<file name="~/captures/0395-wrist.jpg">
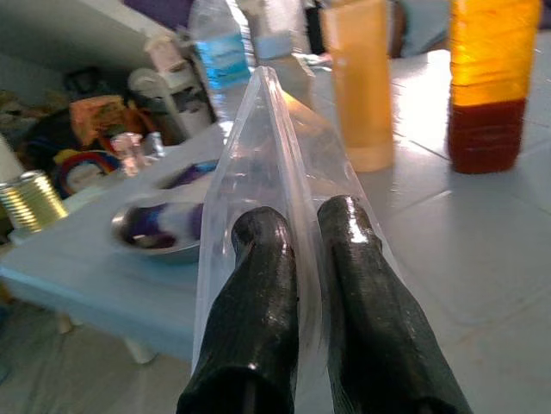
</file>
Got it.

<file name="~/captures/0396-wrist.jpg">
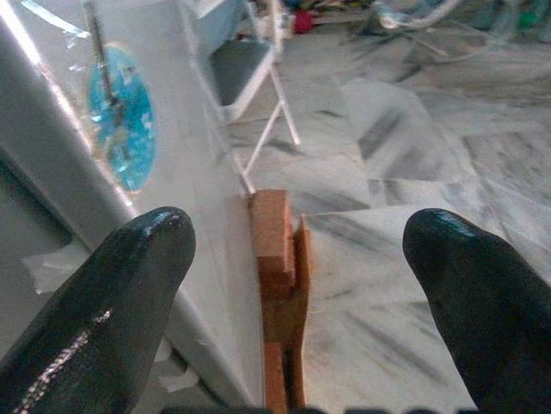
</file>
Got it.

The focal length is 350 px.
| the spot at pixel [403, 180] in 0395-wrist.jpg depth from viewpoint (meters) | 0.328 |
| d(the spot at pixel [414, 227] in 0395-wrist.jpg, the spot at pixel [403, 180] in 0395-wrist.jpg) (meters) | 0.075 |
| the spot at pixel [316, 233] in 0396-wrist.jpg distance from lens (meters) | 1.031 |
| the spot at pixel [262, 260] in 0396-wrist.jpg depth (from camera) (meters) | 0.779 |
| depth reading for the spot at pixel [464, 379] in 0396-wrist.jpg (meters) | 0.078 |
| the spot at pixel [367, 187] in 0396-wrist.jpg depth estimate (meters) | 1.139 |
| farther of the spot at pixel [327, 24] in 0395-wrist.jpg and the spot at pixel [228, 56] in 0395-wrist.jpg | spot at pixel [228, 56] in 0395-wrist.jpg |
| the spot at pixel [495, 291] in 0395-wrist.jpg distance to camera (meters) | 0.197 |
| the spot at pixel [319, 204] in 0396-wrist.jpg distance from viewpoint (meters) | 1.108 |
